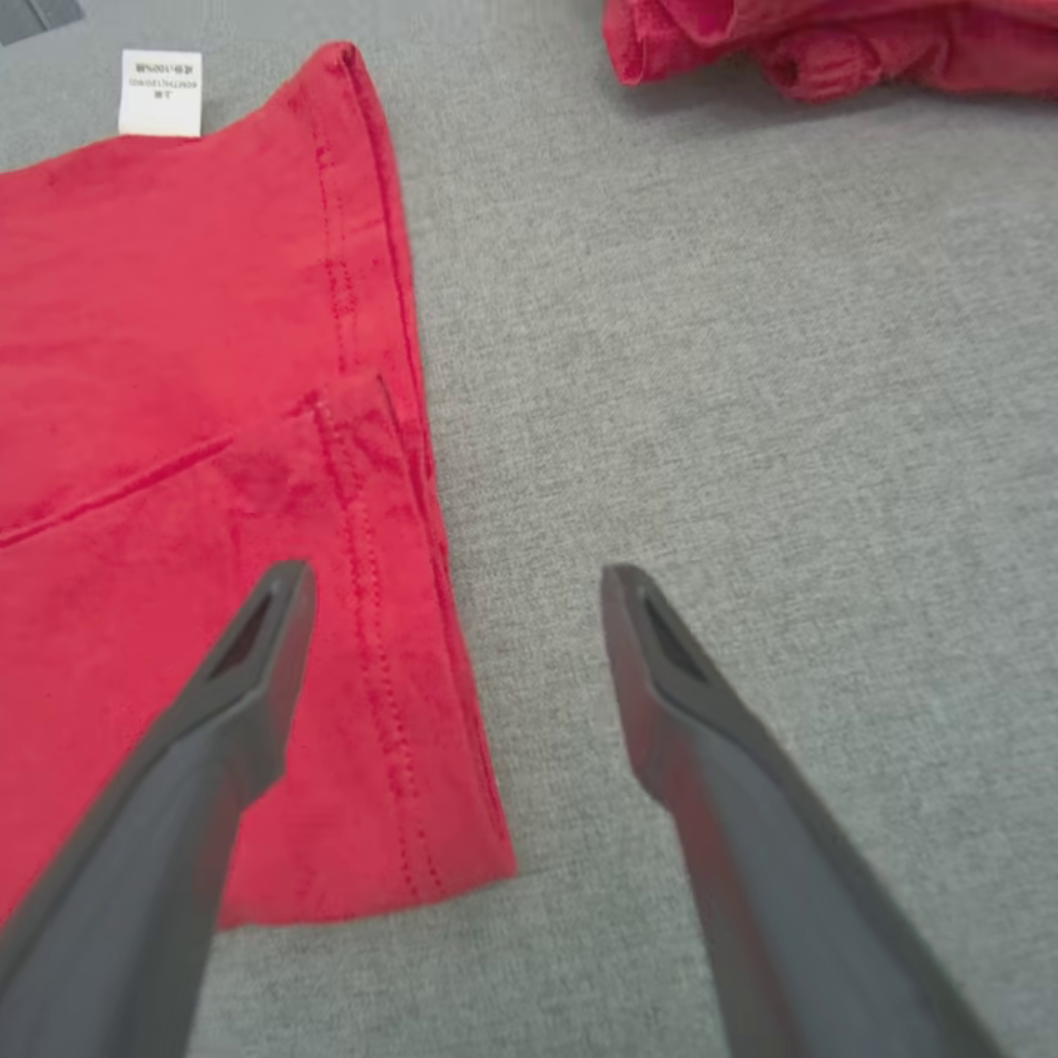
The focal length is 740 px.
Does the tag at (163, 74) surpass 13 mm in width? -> Yes
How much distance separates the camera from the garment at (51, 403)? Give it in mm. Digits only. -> 188
